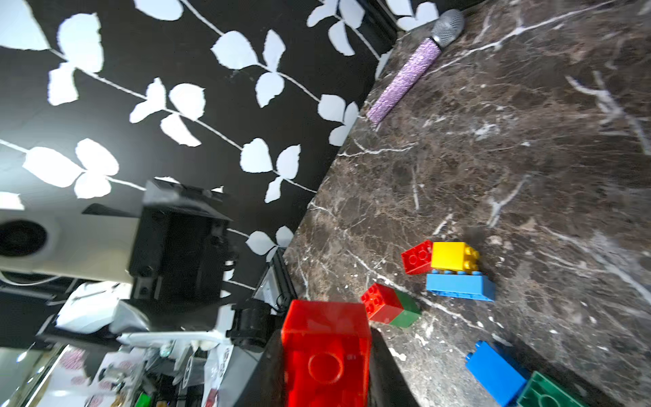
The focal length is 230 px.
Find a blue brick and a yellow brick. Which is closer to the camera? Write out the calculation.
Blue brick: at (500, 375), depth ≈ 20.8 cm
Yellow brick: at (455, 256), depth ≈ 27.7 cm
Comparison: 20.8 < 27.7
Closer to the camera: blue brick
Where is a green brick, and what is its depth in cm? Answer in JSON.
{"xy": [408, 317], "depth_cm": 30.9}
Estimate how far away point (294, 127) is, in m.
0.69
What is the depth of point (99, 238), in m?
0.17
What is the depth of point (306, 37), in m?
0.62
